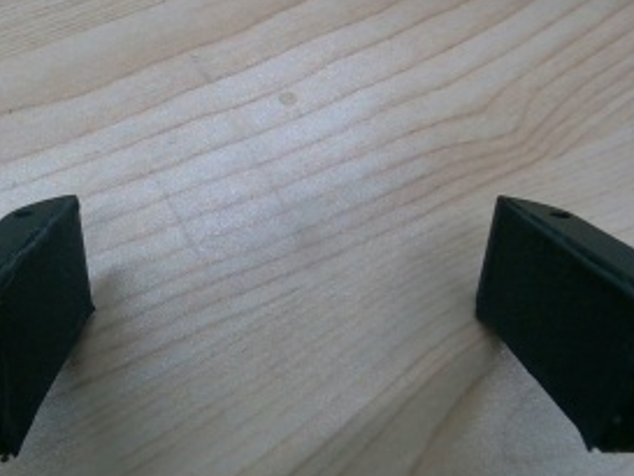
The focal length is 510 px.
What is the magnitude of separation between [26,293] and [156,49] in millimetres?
80

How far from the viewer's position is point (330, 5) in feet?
0.447

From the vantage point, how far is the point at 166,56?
0.403 ft

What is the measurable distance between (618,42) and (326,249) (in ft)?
0.328

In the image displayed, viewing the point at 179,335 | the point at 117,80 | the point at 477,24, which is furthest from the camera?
the point at 477,24

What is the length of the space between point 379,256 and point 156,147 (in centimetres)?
5.5

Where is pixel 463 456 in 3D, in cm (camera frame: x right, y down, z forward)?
(2.6, 4.0, 9.4)

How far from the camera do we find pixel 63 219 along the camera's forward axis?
7.7 cm

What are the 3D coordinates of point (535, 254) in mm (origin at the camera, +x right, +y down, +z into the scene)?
(34, 3, 85)

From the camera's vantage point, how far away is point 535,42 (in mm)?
139

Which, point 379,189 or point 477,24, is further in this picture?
point 477,24

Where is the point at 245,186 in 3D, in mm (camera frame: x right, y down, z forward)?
(-16, -11, 111)

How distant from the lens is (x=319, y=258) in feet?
0.350

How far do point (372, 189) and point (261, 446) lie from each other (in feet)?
0.194

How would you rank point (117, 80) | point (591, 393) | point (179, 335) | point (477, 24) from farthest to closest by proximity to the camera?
point (477, 24) → point (117, 80) → point (179, 335) → point (591, 393)

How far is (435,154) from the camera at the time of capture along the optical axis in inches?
4.76

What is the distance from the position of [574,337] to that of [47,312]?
0.078 meters

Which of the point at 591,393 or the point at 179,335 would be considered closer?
the point at 591,393

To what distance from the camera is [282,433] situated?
9.1 centimetres

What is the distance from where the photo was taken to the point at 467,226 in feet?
0.375

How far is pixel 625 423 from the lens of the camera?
7.1 centimetres

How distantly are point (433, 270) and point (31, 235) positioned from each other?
0.253ft

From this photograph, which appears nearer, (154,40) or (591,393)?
(591,393)
